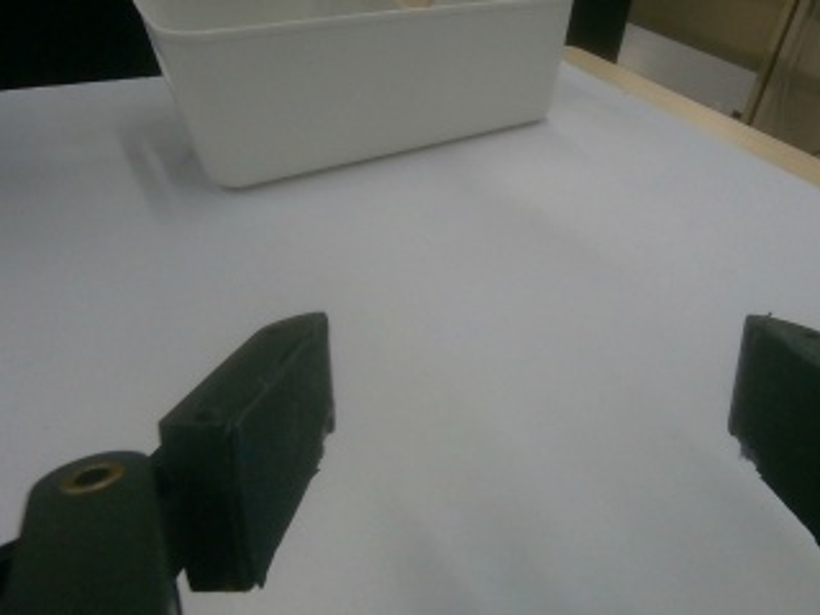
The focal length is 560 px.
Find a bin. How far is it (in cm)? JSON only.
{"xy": [362, 78], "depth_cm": 33.6}
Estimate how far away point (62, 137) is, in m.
0.38
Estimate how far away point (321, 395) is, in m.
0.09
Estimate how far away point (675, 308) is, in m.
0.28
